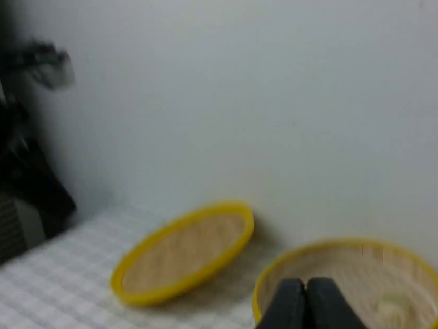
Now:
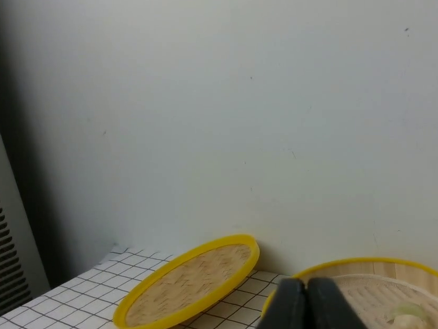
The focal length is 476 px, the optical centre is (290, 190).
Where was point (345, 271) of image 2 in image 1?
[336, 252]
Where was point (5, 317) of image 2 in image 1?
[2, 271]
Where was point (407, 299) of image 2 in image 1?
[392, 288]
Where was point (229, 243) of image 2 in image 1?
[225, 217]
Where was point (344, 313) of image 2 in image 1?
on the gripper
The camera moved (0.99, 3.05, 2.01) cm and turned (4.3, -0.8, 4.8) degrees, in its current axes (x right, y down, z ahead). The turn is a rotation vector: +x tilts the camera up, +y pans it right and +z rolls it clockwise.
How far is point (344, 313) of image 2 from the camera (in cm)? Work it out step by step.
Same point in image 1: it moves with the camera, so can't triangulate
Depth by eye ≈ 9.6 cm
